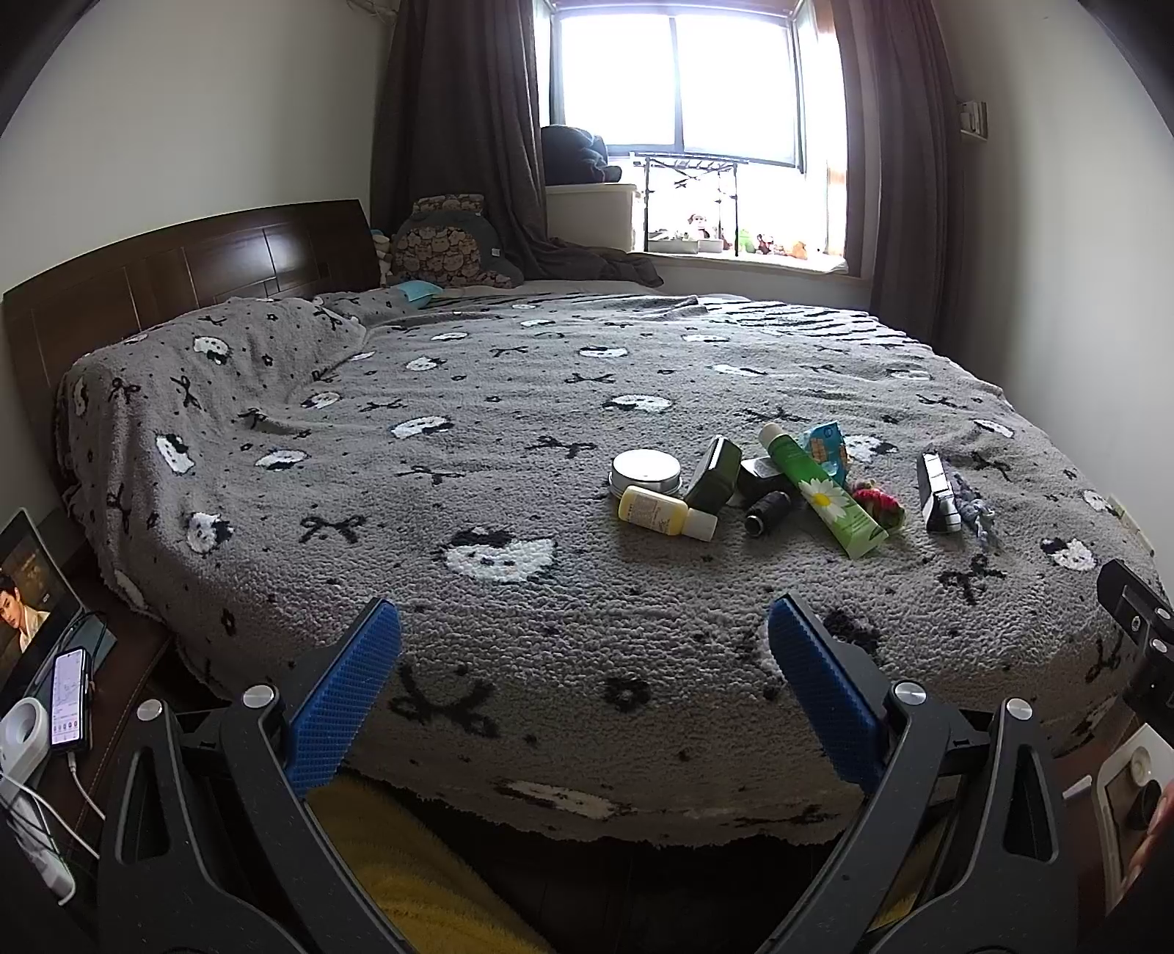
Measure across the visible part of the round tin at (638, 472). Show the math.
Physical span ≈ 6.7 cm
Edge pixels: (609, 473), (681, 471)
Apparent span = √((681 − 609)² + (473 − 471)²) = 72 px
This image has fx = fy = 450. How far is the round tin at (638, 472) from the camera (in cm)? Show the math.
Depth = focal length × physical span / apparent span = 450 × 6.7 / 72 = 41.9 cm
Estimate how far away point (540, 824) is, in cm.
31.4
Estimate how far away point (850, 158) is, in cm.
134.1
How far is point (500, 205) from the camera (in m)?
1.608
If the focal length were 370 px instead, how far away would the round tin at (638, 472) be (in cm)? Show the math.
Depth = focal length × physical span / apparent span = 370 × 6.7 / 72 = 34.4 cm
